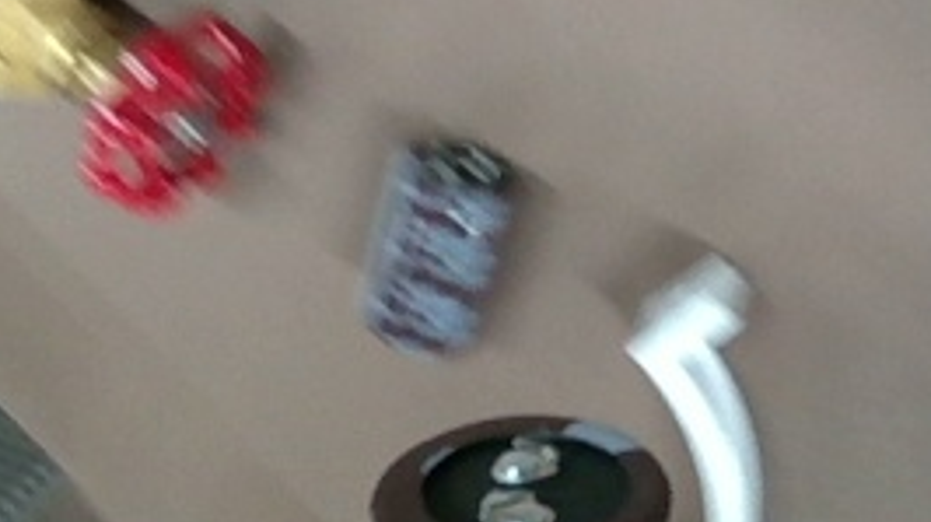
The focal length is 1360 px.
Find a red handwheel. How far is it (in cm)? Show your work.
Position in the image: (197, 78)
Opposite edges: (119, 201), (232, 24)
Size in the image = √((232 - 119)² + (201 - 24)²) = 210 px
True size ≈ 4.8 cm
Depth = focal length · true size / size in the image = 1360 · 4.8 / 210 = 31.1 cm
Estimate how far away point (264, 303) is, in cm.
36.7
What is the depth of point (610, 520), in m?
0.13
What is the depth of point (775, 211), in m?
0.34
